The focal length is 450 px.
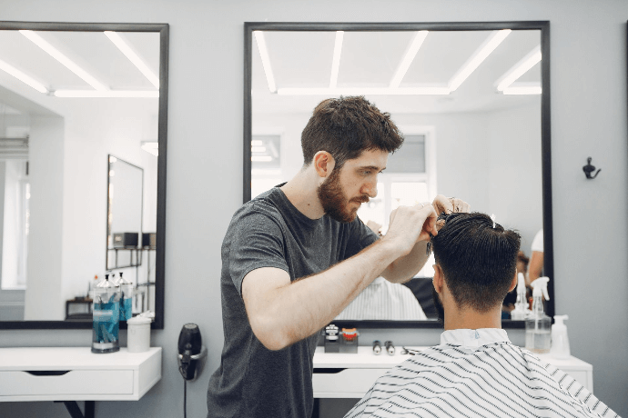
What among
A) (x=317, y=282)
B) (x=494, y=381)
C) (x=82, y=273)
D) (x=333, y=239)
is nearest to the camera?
(x=317, y=282)

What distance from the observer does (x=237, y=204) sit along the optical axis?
7.28 ft

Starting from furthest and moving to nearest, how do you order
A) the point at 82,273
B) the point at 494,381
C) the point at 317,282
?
1. the point at 82,273
2. the point at 494,381
3. the point at 317,282

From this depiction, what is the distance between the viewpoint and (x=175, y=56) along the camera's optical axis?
2.25 metres

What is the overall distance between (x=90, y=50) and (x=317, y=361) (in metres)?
1.87

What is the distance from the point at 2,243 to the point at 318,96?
1678 mm

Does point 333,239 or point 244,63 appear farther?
point 244,63

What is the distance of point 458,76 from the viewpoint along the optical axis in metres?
2.25

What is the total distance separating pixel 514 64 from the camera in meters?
2.26

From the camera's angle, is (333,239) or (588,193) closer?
(333,239)

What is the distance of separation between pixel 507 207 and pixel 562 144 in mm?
428

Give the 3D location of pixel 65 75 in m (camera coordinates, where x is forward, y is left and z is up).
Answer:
(2.25, 1.23, 0.66)

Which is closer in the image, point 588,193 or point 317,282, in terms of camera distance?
point 317,282

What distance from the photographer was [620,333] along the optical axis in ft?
7.23

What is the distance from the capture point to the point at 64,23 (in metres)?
2.24

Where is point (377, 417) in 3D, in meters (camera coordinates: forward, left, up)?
(1.23, -0.17, -0.57)

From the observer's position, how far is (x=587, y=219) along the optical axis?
2.22m

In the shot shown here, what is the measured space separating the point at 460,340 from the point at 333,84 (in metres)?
1.41

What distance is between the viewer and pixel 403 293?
2.20m

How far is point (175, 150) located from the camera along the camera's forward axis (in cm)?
223

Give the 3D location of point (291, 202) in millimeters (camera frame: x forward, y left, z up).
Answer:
(1318, 65, 20)

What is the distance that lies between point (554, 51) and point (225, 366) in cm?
215

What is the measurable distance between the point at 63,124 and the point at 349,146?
5.49 ft
